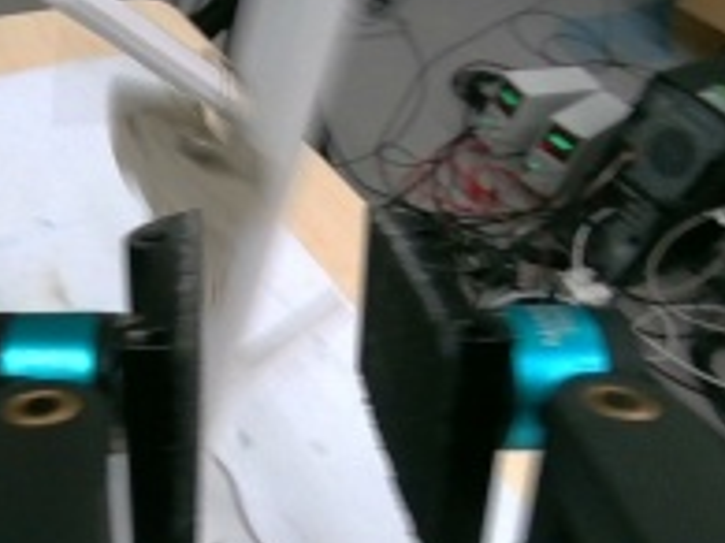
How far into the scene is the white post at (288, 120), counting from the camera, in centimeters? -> 17.2 centimeters.
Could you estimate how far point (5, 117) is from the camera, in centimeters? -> 43.2 centimeters from the camera.
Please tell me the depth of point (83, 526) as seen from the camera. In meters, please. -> Estimated at 0.058 meters.
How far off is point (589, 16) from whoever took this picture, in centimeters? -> It's 250.8 centimeters away.
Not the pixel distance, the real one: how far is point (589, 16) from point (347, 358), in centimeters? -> About 234.6 centimeters, straight-line.
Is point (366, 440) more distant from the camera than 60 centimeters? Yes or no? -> no
